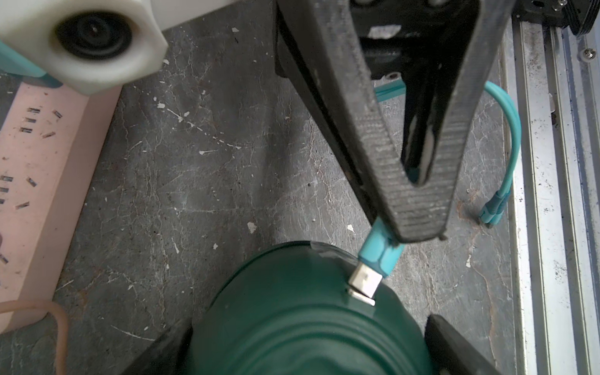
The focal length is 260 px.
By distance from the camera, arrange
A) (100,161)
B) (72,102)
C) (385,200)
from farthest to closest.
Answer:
(100,161) → (72,102) → (385,200)

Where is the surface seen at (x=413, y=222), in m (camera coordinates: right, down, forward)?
(0.028, 0.008, 0.062)

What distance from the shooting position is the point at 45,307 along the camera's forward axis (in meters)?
0.163

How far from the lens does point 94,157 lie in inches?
7.28

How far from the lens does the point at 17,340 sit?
0.164m

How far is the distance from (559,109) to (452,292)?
18.4cm

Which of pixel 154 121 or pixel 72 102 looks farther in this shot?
pixel 154 121

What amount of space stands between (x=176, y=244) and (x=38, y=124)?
107 mm

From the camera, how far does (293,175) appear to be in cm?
19.4

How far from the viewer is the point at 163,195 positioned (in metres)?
0.186

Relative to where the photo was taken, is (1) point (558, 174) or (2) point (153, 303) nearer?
(2) point (153, 303)

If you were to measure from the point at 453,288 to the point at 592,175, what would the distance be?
0.153m

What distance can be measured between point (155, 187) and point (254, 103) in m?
0.093

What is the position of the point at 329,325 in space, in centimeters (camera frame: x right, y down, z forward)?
(0.8, 3.4, 6.7)

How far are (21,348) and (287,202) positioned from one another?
0.183 meters

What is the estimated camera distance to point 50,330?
6.52 inches

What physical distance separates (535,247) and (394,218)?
0.674 ft

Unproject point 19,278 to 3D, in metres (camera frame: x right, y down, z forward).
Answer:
(-0.154, 0.047, 0.147)

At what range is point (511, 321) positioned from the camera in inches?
7.00

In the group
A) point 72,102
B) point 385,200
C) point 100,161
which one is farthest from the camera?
point 100,161

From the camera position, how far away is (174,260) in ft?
0.581

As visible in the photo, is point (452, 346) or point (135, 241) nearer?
point (452, 346)

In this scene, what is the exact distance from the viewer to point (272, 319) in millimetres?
68
